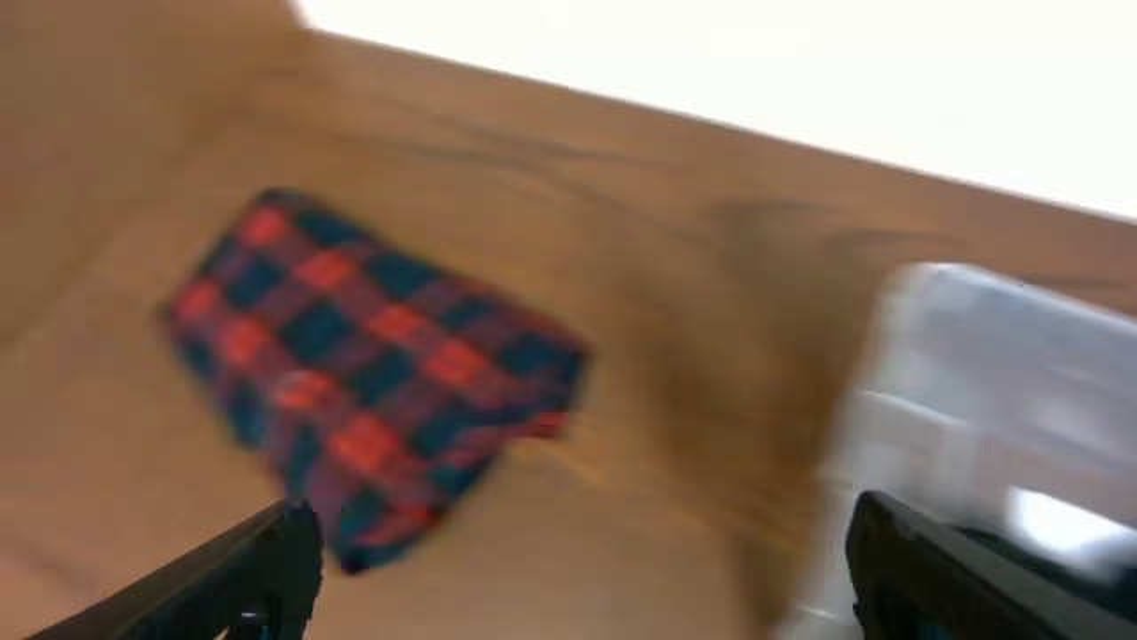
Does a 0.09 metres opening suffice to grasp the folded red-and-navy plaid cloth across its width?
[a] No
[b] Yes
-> a
